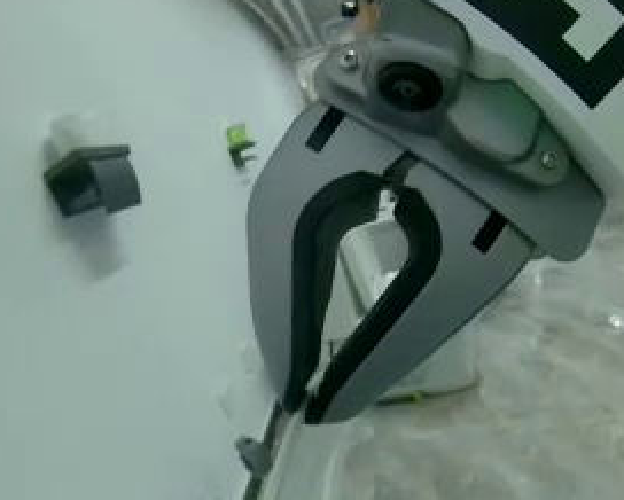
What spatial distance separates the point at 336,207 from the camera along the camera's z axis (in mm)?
140

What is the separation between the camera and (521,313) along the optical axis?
5.514ft

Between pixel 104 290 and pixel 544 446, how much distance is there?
1.309 metres

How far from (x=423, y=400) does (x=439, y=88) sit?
54.02 inches

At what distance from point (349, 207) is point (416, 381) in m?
1.333

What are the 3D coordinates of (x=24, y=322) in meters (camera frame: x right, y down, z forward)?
(-0.461, 0.087, 0.437)

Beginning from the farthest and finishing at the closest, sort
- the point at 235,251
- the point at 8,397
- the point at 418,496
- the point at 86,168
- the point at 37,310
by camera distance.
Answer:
the point at 235,251 > the point at 418,496 > the point at 86,168 > the point at 37,310 > the point at 8,397

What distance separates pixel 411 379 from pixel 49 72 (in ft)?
4.906

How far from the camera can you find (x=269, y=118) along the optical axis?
2.806m

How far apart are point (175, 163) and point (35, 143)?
1.845ft

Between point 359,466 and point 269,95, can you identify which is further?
point 269,95

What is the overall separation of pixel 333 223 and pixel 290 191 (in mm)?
25

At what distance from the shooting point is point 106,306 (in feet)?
2.092

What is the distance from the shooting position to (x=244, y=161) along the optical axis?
185.9cm

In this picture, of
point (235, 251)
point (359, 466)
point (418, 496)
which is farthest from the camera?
point (235, 251)

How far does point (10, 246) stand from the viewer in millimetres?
460

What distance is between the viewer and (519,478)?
821 millimetres

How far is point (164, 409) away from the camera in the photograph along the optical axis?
695mm

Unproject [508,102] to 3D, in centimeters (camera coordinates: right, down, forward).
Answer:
(6.5, -5.2, 11.6)

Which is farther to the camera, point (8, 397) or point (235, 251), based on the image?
point (235, 251)

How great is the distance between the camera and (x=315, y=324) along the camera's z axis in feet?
0.434

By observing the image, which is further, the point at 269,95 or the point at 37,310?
the point at 269,95

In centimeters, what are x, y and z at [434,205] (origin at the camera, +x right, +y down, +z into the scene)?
(4.1, -1.6, 12.4)
